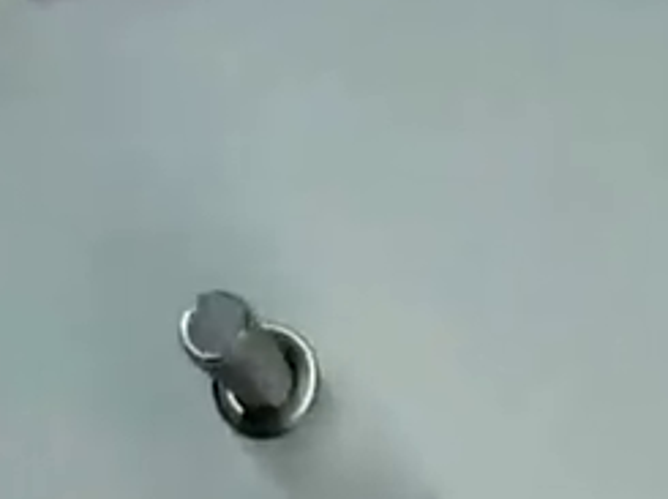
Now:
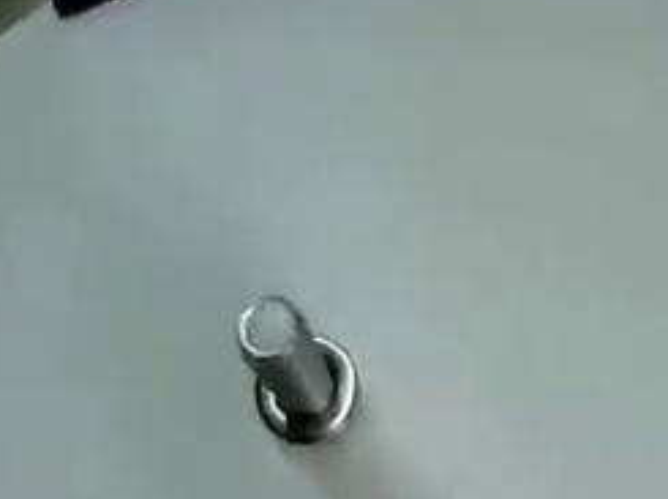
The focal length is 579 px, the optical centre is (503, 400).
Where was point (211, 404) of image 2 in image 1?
[179, 395]
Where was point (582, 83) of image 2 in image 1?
[570, 55]
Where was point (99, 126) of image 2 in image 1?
[69, 105]
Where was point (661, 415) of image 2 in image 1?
[648, 406]
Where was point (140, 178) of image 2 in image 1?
[109, 158]
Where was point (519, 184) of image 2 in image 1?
[502, 160]
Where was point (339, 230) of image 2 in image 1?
[312, 209]
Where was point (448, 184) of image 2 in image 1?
[428, 160]
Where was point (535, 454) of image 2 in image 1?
[516, 446]
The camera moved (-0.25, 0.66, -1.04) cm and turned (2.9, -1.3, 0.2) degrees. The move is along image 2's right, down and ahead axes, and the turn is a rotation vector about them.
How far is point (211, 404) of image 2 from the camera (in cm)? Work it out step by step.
Same point in image 1: (179, 395)
Lens distortion: too large to triangulate
Depth by eye ≈ 19.8 cm
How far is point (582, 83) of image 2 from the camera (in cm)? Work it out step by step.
Same point in image 1: (570, 55)
Lens distortion: too large to triangulate
Depth by eye ≈ 26.9 cm
